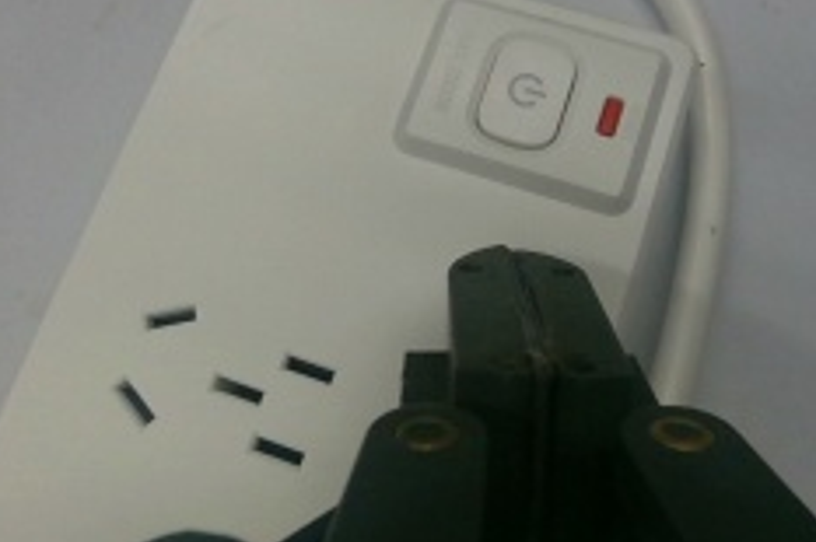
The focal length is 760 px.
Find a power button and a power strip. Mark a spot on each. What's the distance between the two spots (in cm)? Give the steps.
Power button: at (530, 82), depth ≈ 12.0 cm
Power strip: at (400, 120), depth ≈ 12.2 cm
Difference in the image plane ≈ 2.1 cm
Depth difference = 12.2 - 12.0 = 0.2 cm
Distance = sqrt(difference in the image plane^2 + depth difference^2) = sqrt(2.1^2 + 0.2^2) = 2.1 cm
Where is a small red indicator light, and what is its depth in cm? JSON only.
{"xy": [611, 110], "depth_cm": 11.9}
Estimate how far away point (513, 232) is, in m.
0.12
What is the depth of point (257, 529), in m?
0.11
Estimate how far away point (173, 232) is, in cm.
12.0
